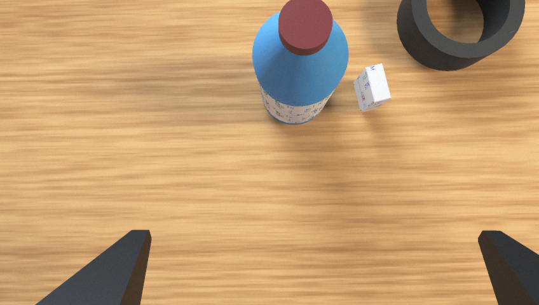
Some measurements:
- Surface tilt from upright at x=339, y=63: 28 degrees
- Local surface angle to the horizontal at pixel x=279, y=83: 62 degrees
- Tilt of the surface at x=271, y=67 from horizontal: 62 degrees
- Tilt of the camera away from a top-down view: 3 degrees
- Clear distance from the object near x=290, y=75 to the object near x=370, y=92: 0.03 meters
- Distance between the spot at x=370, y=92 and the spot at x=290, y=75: 0.13 meters
